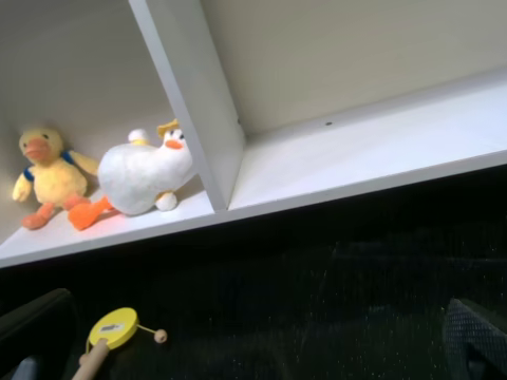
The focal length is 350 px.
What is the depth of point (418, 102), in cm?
40.6
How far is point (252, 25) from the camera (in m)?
0.422
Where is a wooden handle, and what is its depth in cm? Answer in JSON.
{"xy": [96, 360], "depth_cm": 31.5}
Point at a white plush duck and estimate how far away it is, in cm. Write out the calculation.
Location: (145, 170)
Endpoints: (118, 145), (136, 214)
Span in the image = √((136 − 118)² + (214 − 145)²) = 71 px
Physical span ≈ 7.4 cm
Depth = focal length × physical span ÷ span in the image = 350 × 7.4 ÷ 71 = 36.5 cm
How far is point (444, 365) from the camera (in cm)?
9.0
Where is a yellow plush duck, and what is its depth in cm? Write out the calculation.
Location: (54, 174)
Endpoints: (20, 175), (87, 183)
Span in the image = √((87 − 20)² + (183 − 175)²) = 67 px
Physical span ≈ 8.7 cm
Depth = focal length × physical span ÷ span in the image = 350 × 8.7 ÷ 67 = 45.4 cm
